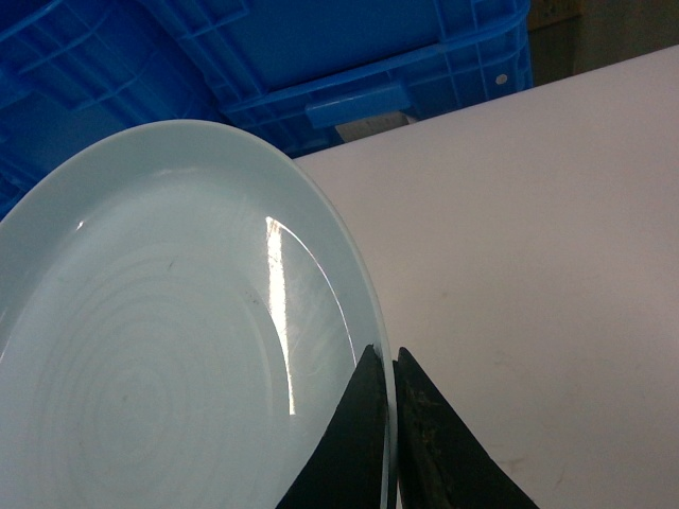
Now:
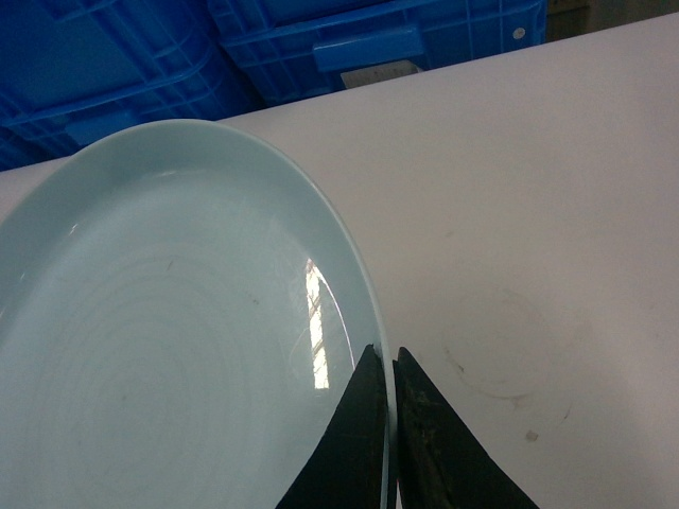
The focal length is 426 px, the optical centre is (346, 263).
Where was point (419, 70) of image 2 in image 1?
[410, 120]
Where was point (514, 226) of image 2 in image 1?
[503, 285]
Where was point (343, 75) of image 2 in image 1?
[337, 127]
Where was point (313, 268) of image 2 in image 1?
moved
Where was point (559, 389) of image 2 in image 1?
[551, 452]
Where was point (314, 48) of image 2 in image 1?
[307, 108]
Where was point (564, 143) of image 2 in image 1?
[549, 196]
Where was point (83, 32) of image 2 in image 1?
[94, 117]
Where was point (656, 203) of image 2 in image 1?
[638, 257]
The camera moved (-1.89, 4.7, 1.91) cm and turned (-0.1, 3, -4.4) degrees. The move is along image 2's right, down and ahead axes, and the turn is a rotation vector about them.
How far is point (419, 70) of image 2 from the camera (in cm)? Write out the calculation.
In image 1: (410, 120)
Lens distortion: small
Without the rotation = (410, 120) rotated by (0.1, -3, 4.4) degrees = (398, 125)
Shift in y = 125 - 70 = 55 px
Pixels from centre = 125 - 263 = -138 px
Depth = (focal length × move down - pixels from centre × move ahead) / shift = (426 × 4.7 - (-138) × 1.91) / 55 = (2002.2 - (-263.58)) / 55 = 2265.78 / 55 = 41.2 cm
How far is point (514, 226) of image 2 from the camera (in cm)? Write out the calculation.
In image 1: (503, 285)
Lens distortion: small
Without the rotation = (503, 285) rotated by (0.1, -3, 4.4) degrees = (476, 295)
Shift in y = 295 - 226 = 69 px
Pixels from centre = 295 - 263 = 32 px
Depth = (focal length × move down - pixels from centre × move ahead) / shift = (426 × 4.7 - 32 × 1.91) / 69 = (2002.2 - 61.12) / 69 = 1941.08 / 69 = 28.1 cm
